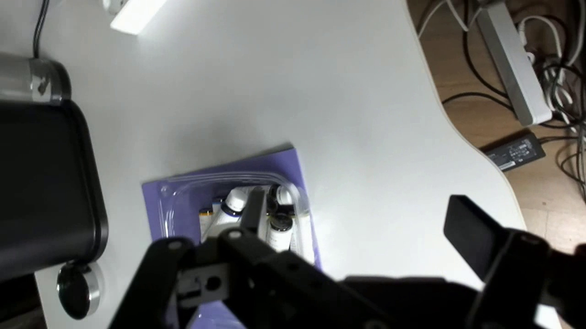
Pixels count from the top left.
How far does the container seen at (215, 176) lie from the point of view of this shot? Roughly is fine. Approx. 0.42 m.
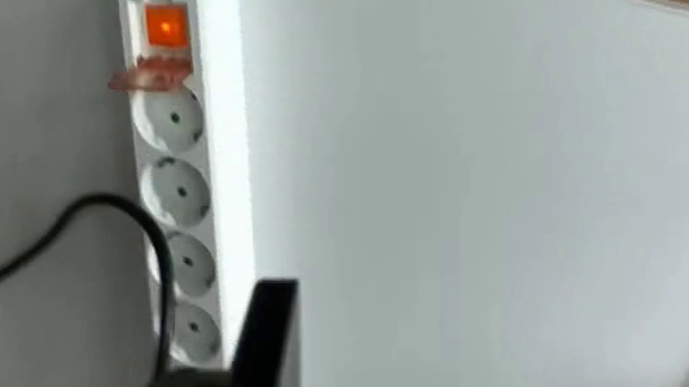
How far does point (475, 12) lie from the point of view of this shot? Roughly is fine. Approx. 0.47 m.
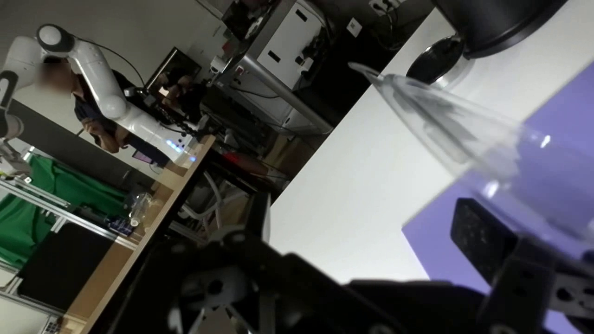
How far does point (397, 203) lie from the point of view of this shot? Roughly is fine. Approx. 0.42 m.
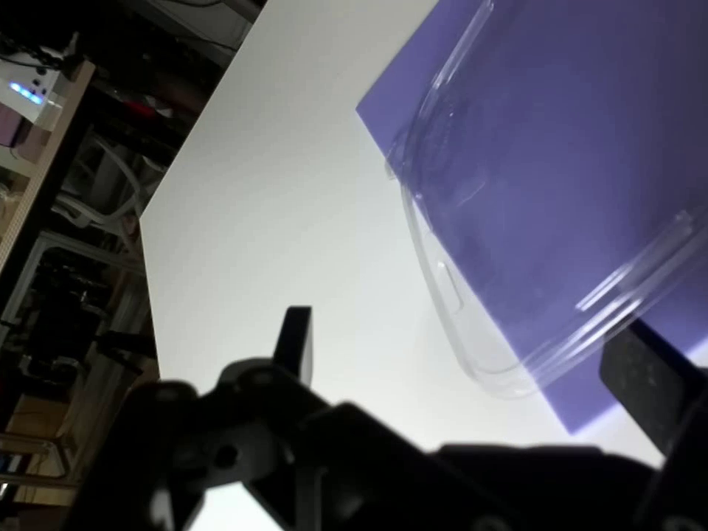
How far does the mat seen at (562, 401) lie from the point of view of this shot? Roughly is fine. Approx. 0.19 m.
